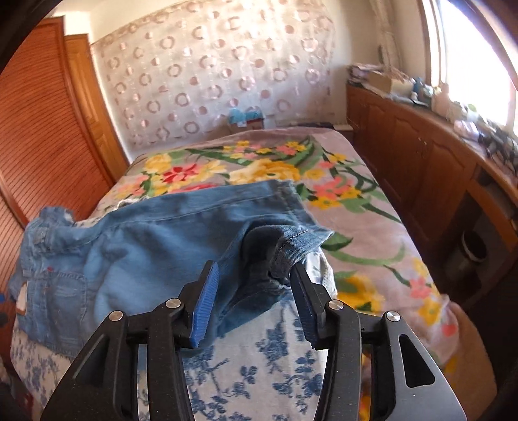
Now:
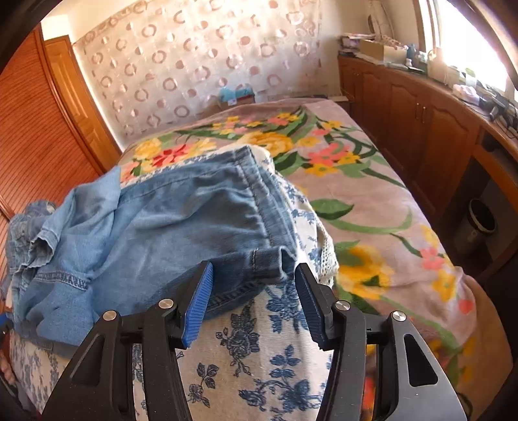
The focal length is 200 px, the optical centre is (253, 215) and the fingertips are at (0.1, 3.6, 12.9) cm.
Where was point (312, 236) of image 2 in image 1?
[316, 267]
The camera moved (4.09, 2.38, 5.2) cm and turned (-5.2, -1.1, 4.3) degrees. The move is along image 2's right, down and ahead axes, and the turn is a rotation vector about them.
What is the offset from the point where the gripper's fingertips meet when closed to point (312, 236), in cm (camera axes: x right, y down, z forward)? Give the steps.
In image 1: (316, 267)
Lens distortion: too large to triangulate
Depth ~ 37.4 cm
Right of the camera ~ 11.4 cm
Down from the camera ~ 4.2 cm
From the fingertips = (right, down, depth) - fingertips = (11.4, 4.2, 37.4) - (0.1, 3.6, 12.9) = (11.3, 0.6, 24.5) cm
If I closed now, would that point be between the fingertips? no
